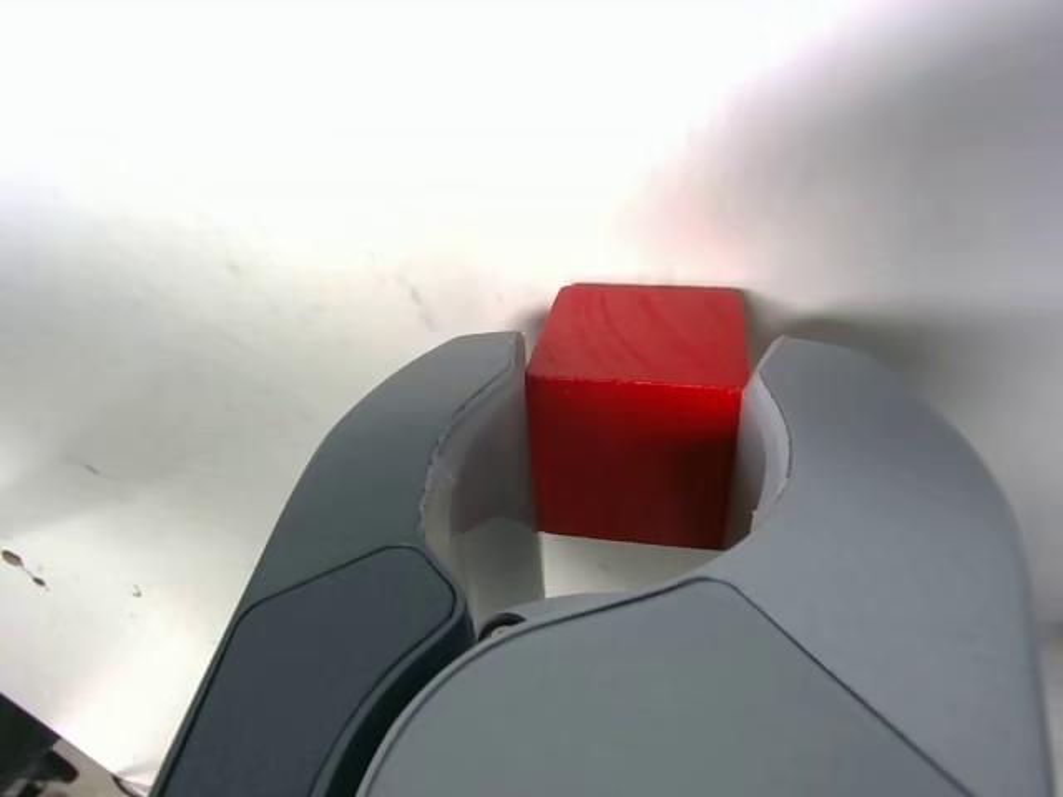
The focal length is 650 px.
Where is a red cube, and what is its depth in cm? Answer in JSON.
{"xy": [635, 417], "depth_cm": 11.3}
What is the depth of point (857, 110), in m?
0.12
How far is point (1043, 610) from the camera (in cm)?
17.2
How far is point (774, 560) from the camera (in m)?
0.07
